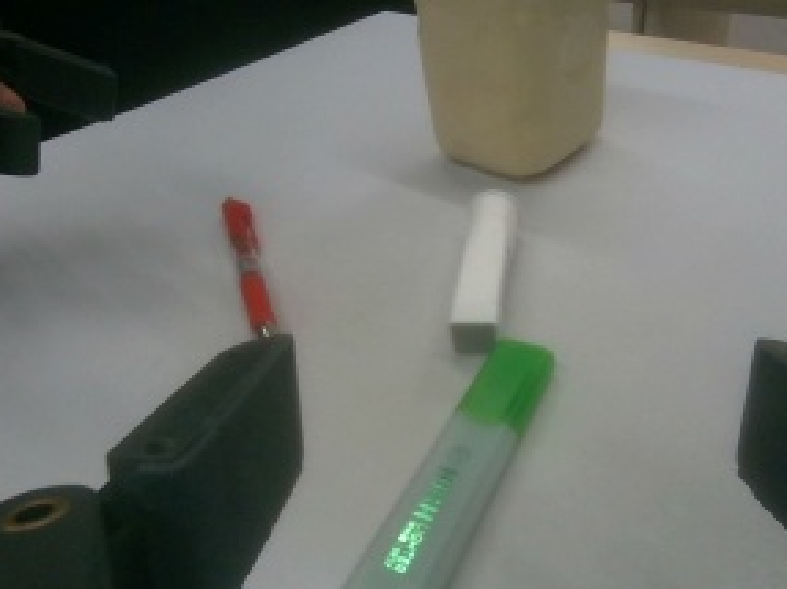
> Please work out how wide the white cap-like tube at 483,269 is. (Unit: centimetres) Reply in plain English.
Width-wise, the white cap-like tube at 483,269 comes in at 2.1 centimetres.
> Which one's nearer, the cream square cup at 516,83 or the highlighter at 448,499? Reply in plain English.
Of the cream square cup at 516,83 and the highlighter at 448,499, the camera is closer to the highlighter.
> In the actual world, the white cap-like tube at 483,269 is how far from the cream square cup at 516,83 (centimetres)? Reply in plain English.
In the real scene, the white cap-like tube at 483,269 and the cream square cup at 516,83 are separated by 11.4 centimetres, point to point.
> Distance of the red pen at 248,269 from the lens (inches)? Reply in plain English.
The red pen at 248,269 sits 11.5 inches from the camera.
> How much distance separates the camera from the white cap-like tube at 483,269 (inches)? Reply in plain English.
The white cap-like tube at 483,269 is at a depth of 9.9 inches.
